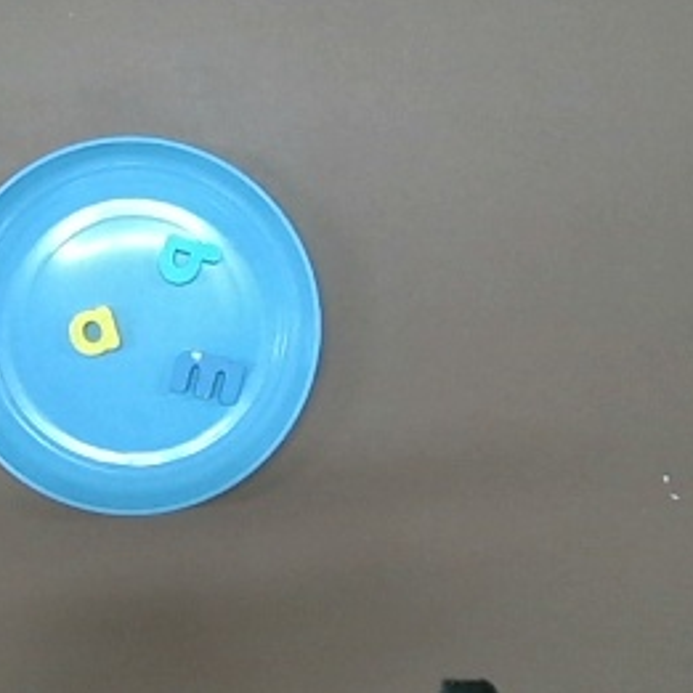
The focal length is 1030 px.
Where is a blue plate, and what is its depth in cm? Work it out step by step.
Pixel: (11, 420)
Edges: (132, 139), (132, 513)
Apparent size = 513 - 139 = 374 px
True size ≈ 19.6 cm
Depth = focal length * true size / apparent size = 1030 * 19.6 / 374 = 54.0 cm
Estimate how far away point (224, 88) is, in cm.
55.3
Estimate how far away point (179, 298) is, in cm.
55.0
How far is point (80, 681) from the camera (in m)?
0.569
